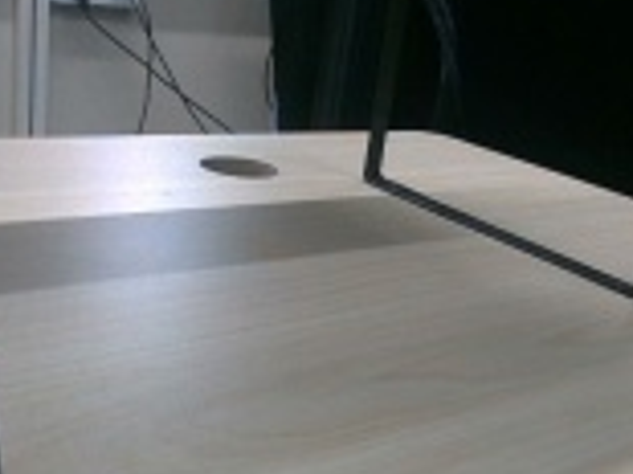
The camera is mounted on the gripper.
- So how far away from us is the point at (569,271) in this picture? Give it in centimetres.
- 47.5 centimetres
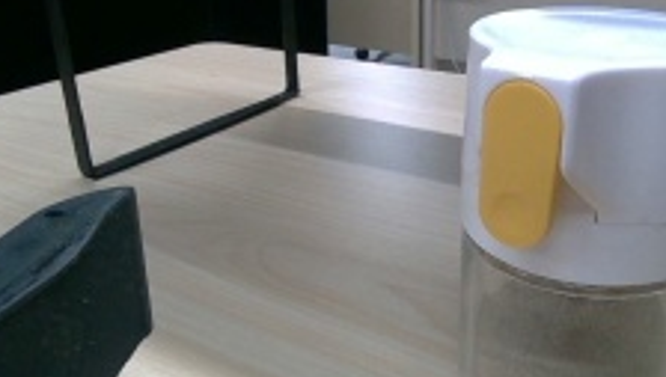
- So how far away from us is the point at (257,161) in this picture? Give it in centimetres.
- 46.8 centimetres
